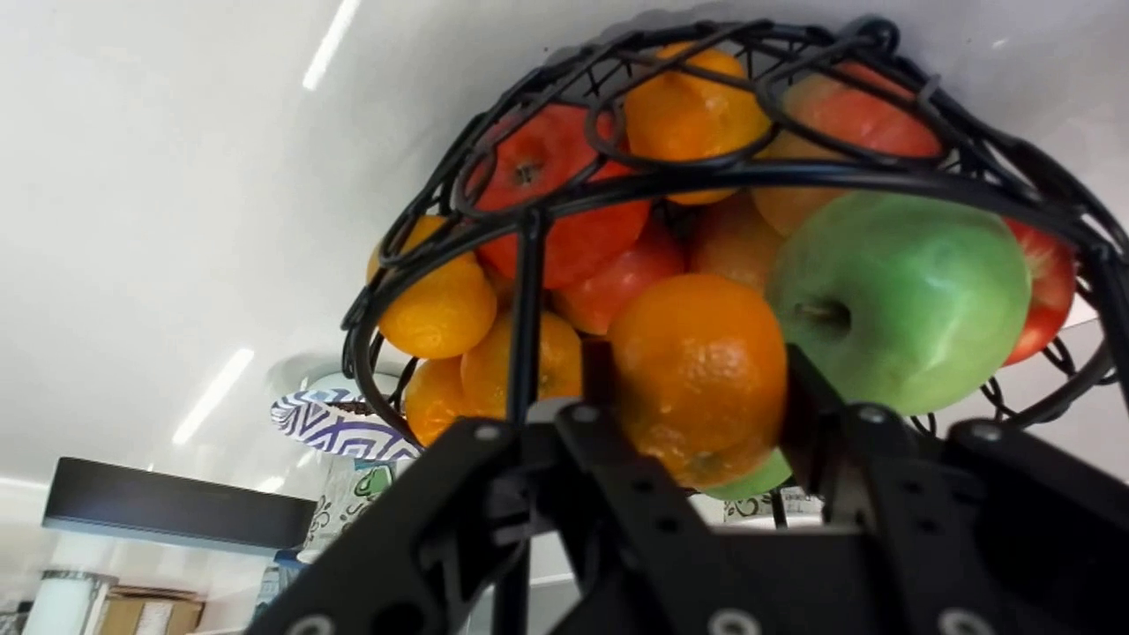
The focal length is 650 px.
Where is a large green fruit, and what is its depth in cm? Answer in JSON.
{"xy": [900, 285], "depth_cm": 17.1}
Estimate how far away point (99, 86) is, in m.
0.265
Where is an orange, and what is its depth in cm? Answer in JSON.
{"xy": [695, 338], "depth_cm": 15.0}
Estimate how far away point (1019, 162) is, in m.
0.195
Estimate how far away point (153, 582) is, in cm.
162.5
